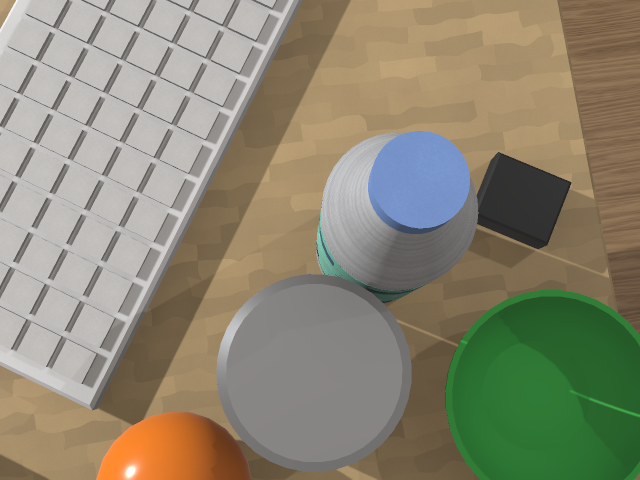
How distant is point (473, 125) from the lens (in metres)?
0.445

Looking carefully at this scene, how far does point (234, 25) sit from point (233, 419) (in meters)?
0.210

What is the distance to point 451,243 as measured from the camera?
0.965 feet

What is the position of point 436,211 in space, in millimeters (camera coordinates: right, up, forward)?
(35, 9, 257)

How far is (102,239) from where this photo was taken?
0.416 m

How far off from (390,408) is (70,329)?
177 mm

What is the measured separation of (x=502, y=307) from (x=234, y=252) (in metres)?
0.136

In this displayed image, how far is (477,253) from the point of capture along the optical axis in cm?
43.7

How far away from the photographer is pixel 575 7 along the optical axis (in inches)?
47.13

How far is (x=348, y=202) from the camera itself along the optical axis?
0.958 ft

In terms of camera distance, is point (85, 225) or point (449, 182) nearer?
point (449, 182)

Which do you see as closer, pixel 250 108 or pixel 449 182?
pixel 449 182

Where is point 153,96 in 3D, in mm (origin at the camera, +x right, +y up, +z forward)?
(-83, 72, 426)

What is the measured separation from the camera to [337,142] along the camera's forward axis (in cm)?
44.2

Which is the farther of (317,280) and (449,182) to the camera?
(317,280)

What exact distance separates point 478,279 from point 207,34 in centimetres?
18.5

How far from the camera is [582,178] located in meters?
0.443

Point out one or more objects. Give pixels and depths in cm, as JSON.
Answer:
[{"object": "can", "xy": [314, 373], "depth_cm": 31.8}, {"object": "bowl", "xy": [547, 391], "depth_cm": 42.4}]
